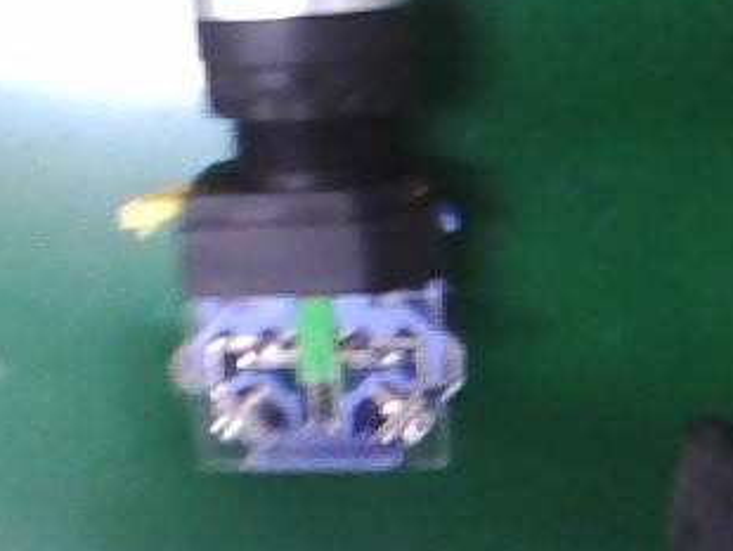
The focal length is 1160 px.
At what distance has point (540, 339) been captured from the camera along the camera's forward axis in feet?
0.553

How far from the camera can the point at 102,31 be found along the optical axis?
0.161m

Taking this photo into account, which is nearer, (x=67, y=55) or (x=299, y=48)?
(x=299, y=48)

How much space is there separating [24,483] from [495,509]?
0.071 metres

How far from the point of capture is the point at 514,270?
167 mm

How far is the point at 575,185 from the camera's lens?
16.4 cm

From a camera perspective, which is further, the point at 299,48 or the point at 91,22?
the point at 91,22

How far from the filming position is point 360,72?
5.20 inches

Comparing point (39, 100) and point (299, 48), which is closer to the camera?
point (299, 48)

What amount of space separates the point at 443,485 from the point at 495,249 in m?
0.036

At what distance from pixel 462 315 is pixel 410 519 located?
3.2 centimetres

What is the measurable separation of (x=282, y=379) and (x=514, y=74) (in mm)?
53

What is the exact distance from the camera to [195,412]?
0.566ft

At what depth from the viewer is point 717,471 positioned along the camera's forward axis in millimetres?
106

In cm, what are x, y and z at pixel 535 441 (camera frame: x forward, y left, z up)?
(17.2, -2.4, -2.4)

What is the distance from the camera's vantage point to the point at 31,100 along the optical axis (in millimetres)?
164

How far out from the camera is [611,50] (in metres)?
0.159

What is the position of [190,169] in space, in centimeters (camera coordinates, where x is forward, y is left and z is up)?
(16.5, 2.5, 1.5)

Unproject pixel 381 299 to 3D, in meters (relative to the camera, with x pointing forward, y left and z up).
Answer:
(0.144, -0.002, -0.003)
